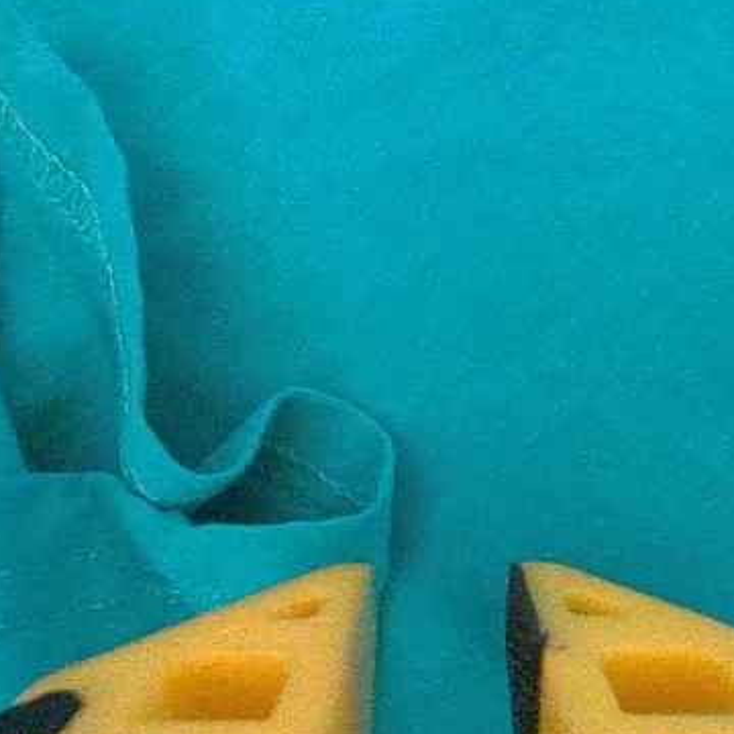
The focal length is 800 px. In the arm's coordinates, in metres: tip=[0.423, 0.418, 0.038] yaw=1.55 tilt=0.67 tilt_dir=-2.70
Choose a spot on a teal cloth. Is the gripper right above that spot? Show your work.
Teal cloth: at (633, 164)
Going straight down, the gripper lands at: (484, 577)
Offset right in the image ≈ 0.022 m
Offset up in the image ≈ 0.054 m
Image right, in the arm's axes = (cos(yaw), sin(yaw)) = (cos(1.55), sin(1.55)) = (0.021, 1.000)
Image up, in the arm's axes = (-sin(yaw), cos(yaw)) = (-1.000, 0.021)
Move = offset right × image right + offset up × image up = 0.022 × (0.021, 1.000) + 0.054 × (-1.000, 0.021) = (-0.054, 0.023) m
Target = tip + move = (0.423, 0.418) + (-0.054, 0.023) = (0.369, 0.441) m
Distance to move = √((-0.054)² + 0.023²) = 0.059 m
Lined up (within 0.02 m)? 0.059 ≥ 0.02, so no
